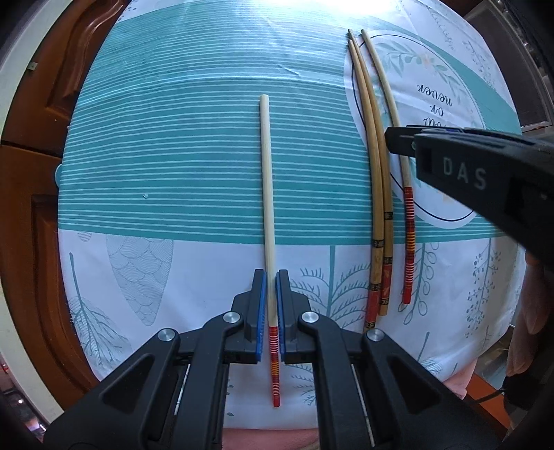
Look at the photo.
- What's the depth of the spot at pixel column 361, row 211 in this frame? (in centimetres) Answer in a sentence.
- From where the picture was taken, the spot at pixel column 361, row 211 is about 12.5 cm away.
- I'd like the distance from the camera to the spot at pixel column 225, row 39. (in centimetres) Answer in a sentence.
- The spot at pixel column 225, row 39 lies at roughly 11.6 cm from the camera.
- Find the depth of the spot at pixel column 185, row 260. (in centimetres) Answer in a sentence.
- Looking through the camera, the spot at pixel column 185, row 260 is about 12.1 cm away.
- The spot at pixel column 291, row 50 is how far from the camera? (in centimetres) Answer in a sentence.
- The estimated depth of the spot at pixel column 291, row 50 from the camera is 11.9 cm.
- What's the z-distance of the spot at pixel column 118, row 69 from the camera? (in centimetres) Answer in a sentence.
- Relative to the camera, the spot at pixel column 118, row 69 sits at a depth of 11.2 cm.
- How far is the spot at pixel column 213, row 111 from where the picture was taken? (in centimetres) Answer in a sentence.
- The z-distance from the camera to the spot at pixel column 213, row 111 is 11.9 cm.
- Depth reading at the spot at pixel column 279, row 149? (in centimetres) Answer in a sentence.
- Along the camera's viewing axis, the spot at pixel column 279, row 149 is 12.2 cm out.
